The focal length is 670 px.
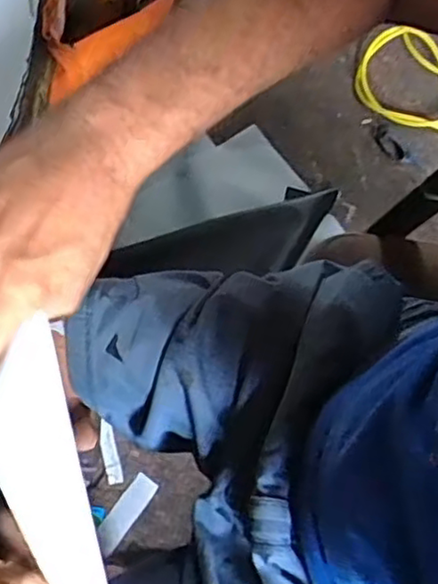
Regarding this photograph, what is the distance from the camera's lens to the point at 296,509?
0.550m

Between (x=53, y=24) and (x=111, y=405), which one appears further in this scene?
(x=111, y=405)

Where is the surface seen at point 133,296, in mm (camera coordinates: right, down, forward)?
(-78, 5, 599)

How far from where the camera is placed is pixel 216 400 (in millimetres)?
590

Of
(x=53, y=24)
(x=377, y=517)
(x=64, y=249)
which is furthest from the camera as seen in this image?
(x=53, y=24)

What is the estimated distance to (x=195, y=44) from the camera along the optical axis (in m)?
0.343

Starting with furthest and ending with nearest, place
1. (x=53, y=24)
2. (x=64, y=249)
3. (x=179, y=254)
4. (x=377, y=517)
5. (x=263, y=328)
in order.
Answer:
1. (x=179, y=254)
2. (x=263, y=328)
3. (x=53, y=24)
4. (x=377, y=517)
5. (x=64, y=249)

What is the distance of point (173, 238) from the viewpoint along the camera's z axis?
46.73 inches

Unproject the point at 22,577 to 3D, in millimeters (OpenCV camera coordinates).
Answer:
(-96, 139, 314)

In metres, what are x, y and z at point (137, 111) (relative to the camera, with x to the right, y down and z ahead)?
(-0.041, -0.089, 0.331)

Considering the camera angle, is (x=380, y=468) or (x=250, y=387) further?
(x=250, y=387)

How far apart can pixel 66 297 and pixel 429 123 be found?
1.172m

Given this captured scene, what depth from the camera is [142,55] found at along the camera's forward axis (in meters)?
0.338

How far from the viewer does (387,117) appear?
1.348 meters

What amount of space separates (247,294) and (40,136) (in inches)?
11.61

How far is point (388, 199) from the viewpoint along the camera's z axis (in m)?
1.306

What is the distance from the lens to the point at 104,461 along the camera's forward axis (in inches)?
42.74

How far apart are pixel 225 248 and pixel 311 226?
0.163 m

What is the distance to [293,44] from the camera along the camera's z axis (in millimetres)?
368

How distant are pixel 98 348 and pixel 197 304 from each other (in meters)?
0.097

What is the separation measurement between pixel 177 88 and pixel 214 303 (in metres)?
0.275

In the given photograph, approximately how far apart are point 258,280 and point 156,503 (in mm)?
617

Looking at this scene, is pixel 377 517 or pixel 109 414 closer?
pixel 377 517
